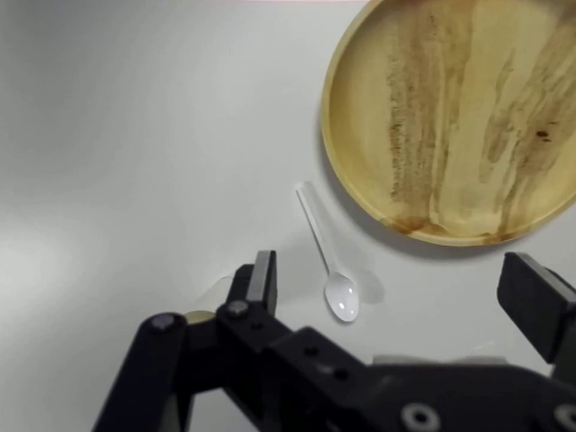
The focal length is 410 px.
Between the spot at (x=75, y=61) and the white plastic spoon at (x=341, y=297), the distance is 39.3 cm.
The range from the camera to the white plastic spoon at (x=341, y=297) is 47.6 cm.
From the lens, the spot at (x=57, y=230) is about 52.3 cm away.
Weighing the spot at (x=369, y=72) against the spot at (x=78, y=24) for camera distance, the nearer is the spot at (x=369, y=72).
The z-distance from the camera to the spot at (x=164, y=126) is 46.0 cm.
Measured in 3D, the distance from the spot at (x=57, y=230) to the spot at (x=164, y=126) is 19.9 cm.
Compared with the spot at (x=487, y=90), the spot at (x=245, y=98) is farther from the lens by 7.2 cm.
